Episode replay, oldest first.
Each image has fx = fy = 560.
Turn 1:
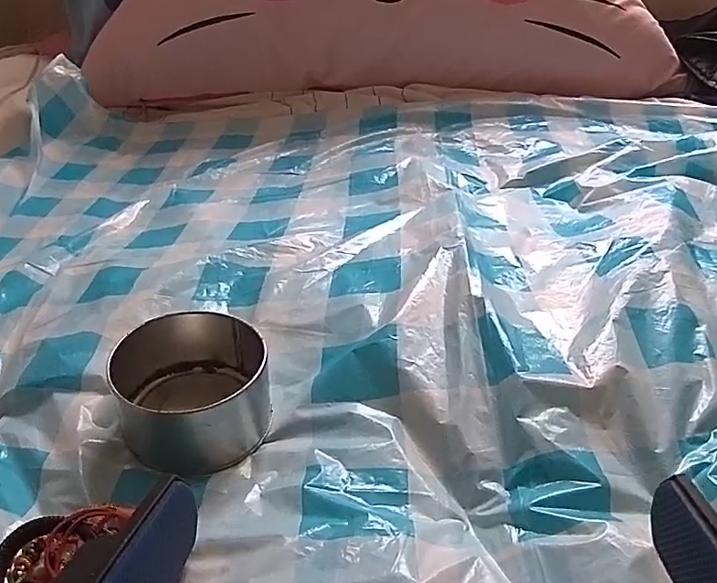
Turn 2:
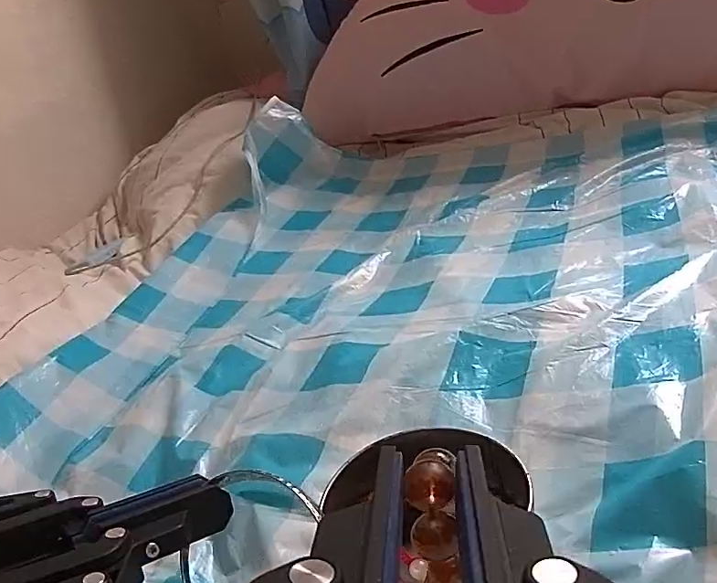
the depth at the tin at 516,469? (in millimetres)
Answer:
243 millimeters
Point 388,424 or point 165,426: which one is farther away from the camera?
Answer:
point 165,426
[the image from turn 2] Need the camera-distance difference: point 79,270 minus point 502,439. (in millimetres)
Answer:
395 millimeters
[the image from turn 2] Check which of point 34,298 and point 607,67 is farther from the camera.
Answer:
point 607,67
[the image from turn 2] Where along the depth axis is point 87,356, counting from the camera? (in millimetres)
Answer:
514 millimeters
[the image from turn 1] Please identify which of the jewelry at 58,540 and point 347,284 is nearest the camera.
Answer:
the jewelry at 58,540
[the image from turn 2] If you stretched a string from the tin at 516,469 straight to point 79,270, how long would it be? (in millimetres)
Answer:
658 millimeters
